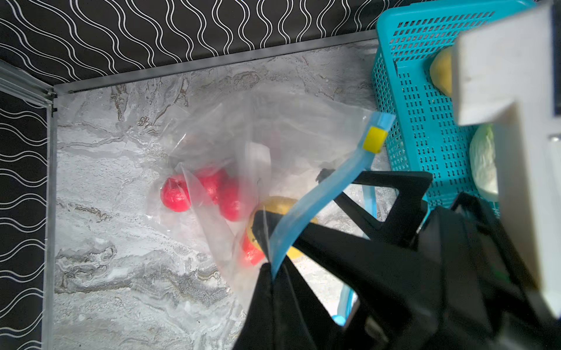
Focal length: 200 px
Is the slider @ (374, 140) further away from the camera than the spot at pixel (435, 102)? Reply YES or NO.

NO

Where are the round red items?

The round red items are in a clear plastic bag.

Give me the range from the camera to the spot at pixel (405, 163). (in centimetres) Roughly is fine. Write numbers in words.

thirty-one centimetres

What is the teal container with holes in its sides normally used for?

It is normally used for holding and carrying items.

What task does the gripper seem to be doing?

Handling a zip bag of items

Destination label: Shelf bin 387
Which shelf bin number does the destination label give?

The label gives shelf bin 387.

